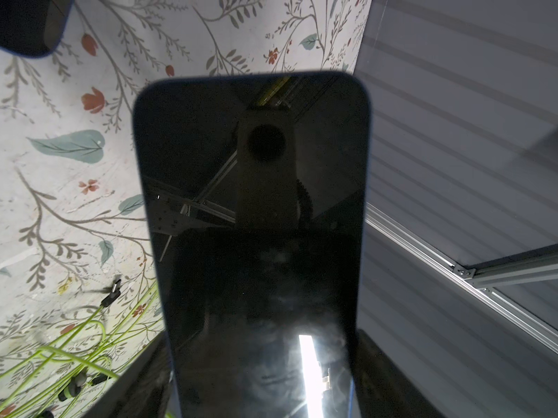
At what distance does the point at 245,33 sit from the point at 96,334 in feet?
0.953

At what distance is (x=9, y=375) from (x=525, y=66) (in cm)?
59.4

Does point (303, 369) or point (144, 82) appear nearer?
point (303, 369)

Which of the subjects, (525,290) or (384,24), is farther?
(525,290)

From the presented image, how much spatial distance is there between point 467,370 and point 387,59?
68.3cm

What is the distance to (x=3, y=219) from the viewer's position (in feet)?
0.353

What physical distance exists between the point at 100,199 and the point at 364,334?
6.62 inches

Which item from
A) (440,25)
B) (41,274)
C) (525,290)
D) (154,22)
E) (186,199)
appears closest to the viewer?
(186,199)

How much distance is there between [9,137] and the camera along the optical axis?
0.309 ft

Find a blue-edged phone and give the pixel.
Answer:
(251, 217)

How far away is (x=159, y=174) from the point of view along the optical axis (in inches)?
2.65

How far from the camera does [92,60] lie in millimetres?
105

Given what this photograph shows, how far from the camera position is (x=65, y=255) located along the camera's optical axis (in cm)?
14.7

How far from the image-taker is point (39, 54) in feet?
0.278

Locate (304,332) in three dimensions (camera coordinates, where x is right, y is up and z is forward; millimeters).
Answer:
(9, -40, 82)

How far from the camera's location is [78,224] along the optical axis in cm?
14.3

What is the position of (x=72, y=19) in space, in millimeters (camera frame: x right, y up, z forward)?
(-88, 75, 92)

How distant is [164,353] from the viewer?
8.3 centimetres
